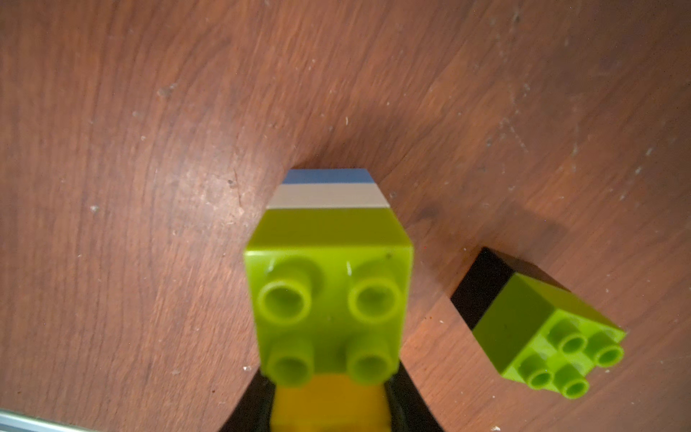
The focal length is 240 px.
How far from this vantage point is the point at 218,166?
0.09 meters

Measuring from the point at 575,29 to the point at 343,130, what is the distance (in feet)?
0.28

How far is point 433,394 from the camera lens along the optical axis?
14.9cm

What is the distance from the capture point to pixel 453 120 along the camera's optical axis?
93 millimetres

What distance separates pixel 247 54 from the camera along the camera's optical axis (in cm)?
8.1

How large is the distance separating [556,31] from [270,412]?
144 mm

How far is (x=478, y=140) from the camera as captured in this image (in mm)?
96

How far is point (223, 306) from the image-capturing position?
0.12 meters

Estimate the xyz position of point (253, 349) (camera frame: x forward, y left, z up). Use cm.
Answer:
(12.8, 4.5, -6.7)

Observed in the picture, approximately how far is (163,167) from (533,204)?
15.4 centimetres

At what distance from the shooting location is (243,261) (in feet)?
0.36

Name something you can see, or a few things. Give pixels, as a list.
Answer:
- yellow brick [328, 411]

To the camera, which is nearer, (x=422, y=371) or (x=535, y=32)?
(x=535, y=32)

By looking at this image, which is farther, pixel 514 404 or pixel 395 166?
pixel 514 404

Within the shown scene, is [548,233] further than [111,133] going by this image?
Yes

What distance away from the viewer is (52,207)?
0.10 m

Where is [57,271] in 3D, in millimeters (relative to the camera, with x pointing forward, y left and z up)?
(105, 123, -23)

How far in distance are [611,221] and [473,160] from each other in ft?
0.25
